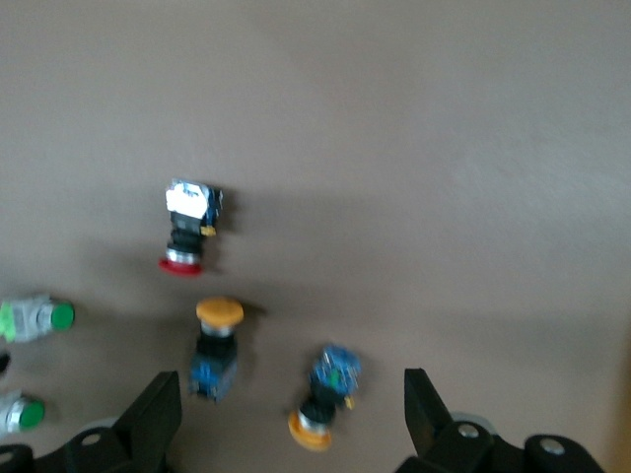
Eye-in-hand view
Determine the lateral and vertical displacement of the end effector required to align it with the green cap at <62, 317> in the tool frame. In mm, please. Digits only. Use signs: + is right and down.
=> -235, 41
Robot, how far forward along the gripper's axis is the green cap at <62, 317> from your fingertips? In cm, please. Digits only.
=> 20.2
